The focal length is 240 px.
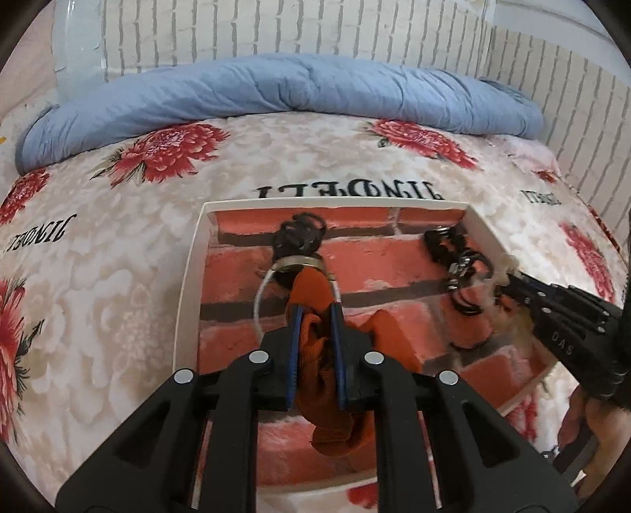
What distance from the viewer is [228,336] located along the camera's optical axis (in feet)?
0.551

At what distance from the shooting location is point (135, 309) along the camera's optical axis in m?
0.167

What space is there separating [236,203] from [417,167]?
1.043ft

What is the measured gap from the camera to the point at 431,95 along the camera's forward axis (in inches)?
21.99

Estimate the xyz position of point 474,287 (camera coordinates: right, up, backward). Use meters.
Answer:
(0.173, -0.039, -0.224)

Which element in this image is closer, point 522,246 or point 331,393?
point 331,393

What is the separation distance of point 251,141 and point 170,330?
0.360 metres

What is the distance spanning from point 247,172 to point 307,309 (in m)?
0.274

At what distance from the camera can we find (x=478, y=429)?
4.3cm

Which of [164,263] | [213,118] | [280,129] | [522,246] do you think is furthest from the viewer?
[213,118]

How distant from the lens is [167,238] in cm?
22.7

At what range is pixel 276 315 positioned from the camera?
185 mm

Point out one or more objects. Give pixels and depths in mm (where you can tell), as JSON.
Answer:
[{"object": "shallow white box", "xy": [188, 268], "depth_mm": 169}, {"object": "white brick-pattern wall", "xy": [275, 28]}, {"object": "rolled blue quilt", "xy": [275, 91], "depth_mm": 482}, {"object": "black hair tie", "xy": [299, 233]}, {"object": "orange scrunchie", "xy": [311, 292], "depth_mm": 119}, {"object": "silver bangle", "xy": [294, 264]}]

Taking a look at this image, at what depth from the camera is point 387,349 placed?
0.100 meters

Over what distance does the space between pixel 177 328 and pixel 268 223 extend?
0.144m

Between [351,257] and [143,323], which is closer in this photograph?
[143,323]

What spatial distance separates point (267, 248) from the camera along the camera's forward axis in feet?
0.762

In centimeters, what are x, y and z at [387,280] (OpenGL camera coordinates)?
(6.7, -2.7, -22.0)
